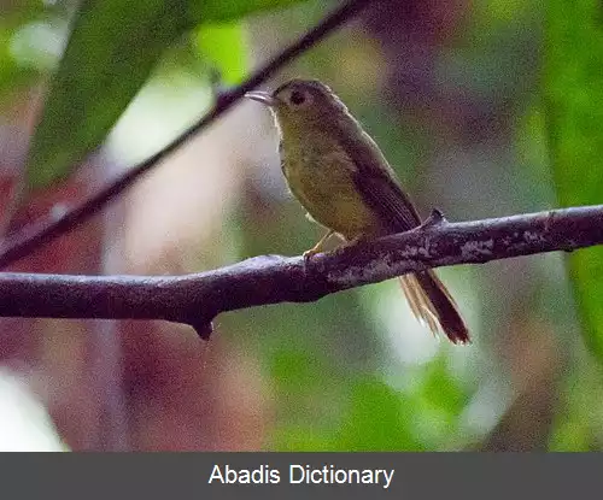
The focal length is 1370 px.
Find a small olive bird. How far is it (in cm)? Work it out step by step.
Location: (350, 188)
Endpoints: (280, 87), (461, 342)
Apparent span = sqrt((461 - 280)^2 + (342 - 87)^2) = 313 px
Physical span: about 14.5 cm
Distance = focal length * physical span / apparent span = 1370 * 14.5 / 313 = 63.5 cm
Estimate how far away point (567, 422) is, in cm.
65.9
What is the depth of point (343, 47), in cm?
83.4
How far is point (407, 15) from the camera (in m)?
0.844
